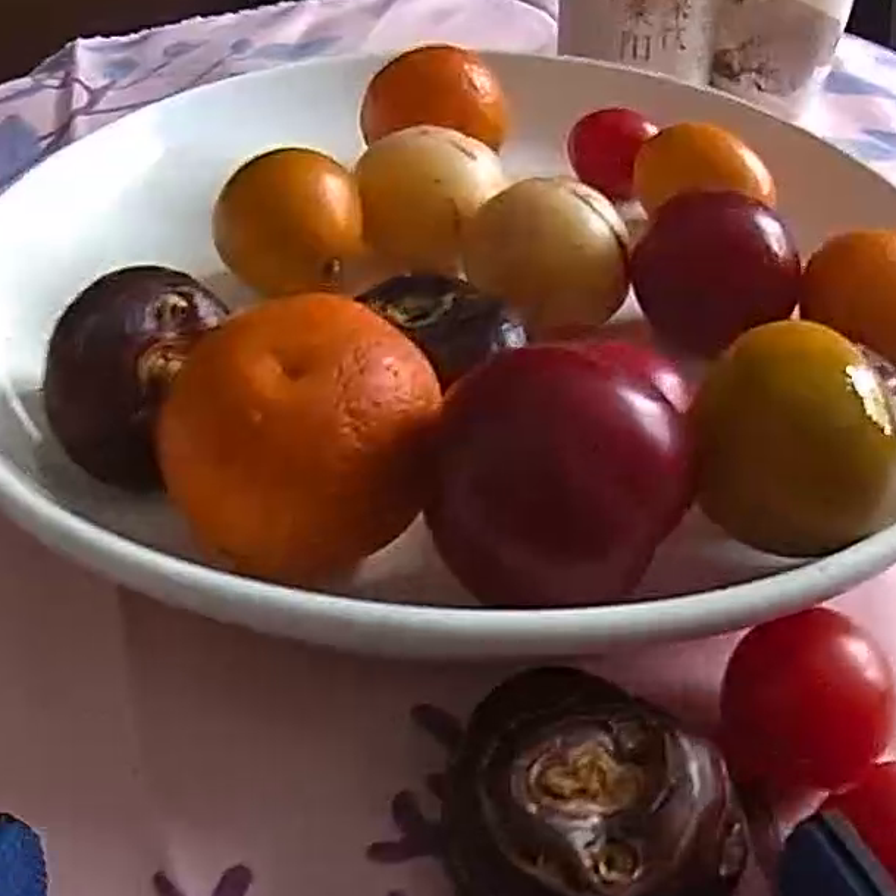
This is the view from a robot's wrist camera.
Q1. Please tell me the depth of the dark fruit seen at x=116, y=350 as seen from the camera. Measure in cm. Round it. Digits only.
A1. 15

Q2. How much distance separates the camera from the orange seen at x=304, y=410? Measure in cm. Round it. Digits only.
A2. 13

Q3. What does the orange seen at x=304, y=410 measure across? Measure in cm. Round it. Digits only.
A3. 5

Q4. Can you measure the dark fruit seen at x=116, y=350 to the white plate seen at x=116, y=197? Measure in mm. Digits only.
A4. 115

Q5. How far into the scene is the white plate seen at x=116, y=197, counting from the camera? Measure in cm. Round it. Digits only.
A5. 24

